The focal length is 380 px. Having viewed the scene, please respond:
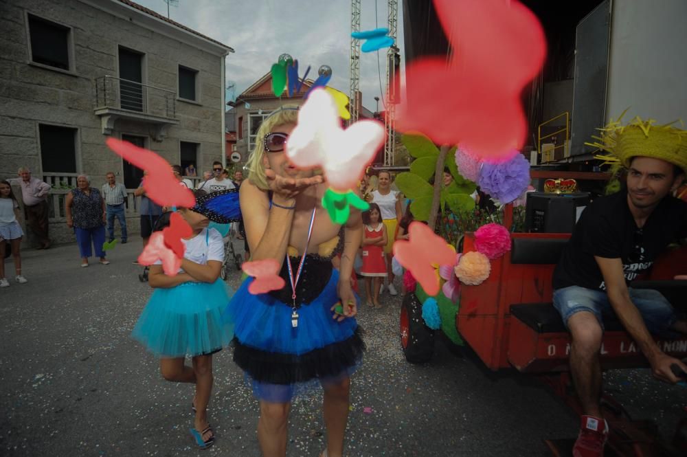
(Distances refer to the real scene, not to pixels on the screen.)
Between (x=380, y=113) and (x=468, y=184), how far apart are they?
1.00m

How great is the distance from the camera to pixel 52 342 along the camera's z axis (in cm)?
387

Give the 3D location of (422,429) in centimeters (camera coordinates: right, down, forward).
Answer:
(52, 132, 246)

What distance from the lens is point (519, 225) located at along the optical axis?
3297 mm

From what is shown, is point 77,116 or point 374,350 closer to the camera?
point 374,350

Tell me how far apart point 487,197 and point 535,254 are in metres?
1.31

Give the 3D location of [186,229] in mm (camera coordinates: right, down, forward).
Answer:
(-919, 4, 2199)

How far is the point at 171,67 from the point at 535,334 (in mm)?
14751

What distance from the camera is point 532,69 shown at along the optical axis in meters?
8.43

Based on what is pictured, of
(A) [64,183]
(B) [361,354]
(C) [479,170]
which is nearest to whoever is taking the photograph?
(B) [361,354]

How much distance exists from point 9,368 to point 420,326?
3621 millimetres

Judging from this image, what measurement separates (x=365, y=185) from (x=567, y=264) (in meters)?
4.17

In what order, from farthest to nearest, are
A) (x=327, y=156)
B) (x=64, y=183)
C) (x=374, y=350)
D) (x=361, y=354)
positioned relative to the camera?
(x=64, y=183), (x=374, y=350), (x=361, y=354), (x=327, y=156)

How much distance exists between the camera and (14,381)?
3.09 m

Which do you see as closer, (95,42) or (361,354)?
(361,354)

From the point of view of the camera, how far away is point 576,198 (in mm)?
2812

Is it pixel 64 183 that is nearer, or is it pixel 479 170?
pixel 479 170

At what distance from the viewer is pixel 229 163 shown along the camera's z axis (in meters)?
22.7

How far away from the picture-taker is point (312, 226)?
1.71 m

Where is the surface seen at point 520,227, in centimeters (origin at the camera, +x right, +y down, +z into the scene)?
(155, -1, 329)

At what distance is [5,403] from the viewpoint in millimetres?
2768

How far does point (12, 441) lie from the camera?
2.34 meters

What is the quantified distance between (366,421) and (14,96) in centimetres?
1241
